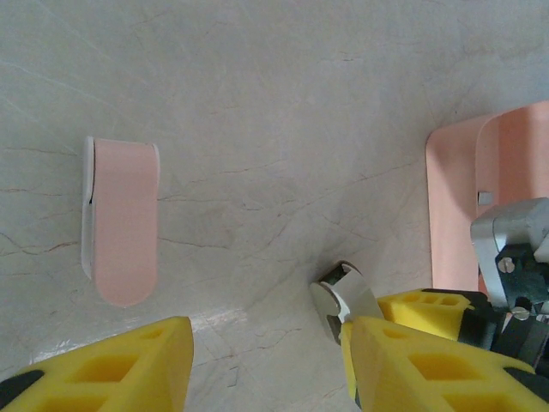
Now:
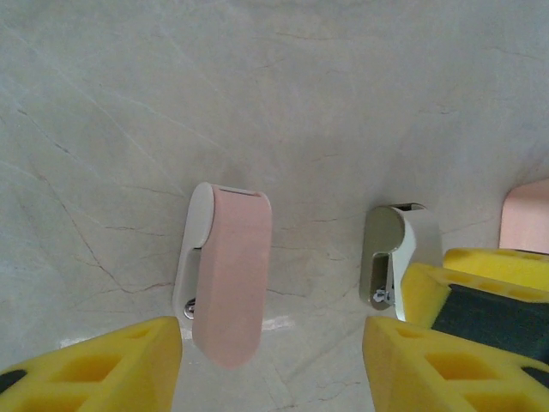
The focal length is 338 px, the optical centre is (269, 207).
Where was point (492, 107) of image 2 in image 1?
[399, 52]
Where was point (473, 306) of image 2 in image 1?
moved
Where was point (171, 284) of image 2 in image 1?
[78, 243]
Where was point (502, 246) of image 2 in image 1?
[430, 188]
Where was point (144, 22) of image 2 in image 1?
out of view
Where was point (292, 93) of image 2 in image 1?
[178, 47]
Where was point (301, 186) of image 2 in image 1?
[203, 139]
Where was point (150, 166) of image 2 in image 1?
[33, 126]
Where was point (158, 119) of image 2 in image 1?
[34, 79]
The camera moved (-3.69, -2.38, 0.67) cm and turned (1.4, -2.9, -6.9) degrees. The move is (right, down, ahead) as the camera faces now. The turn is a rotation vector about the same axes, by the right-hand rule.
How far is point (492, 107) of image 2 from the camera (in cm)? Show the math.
In image 1: (399, 52)
Lens distortion: small
Without the rotation = (399, 52) rotated by (-1.4, 2.9, 6.9) degrees = (435, 76)
Shift in x = 435 - 492 = -57 px
Pixels from centre = 435 - 269 = 166 px
Depth = (focal length * move right - pixels from centre * move ahead) / shift = (338 * (-3.69) - 166 * 0.67) / (-57) = (-1247.22 - 111.22) / (-57) = -1358.44 / (-57) = 23.8 cm
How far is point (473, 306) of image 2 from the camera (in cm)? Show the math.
In image 1: it moved, so can't triangulate
Estimated depth ≈ 12.3 cm
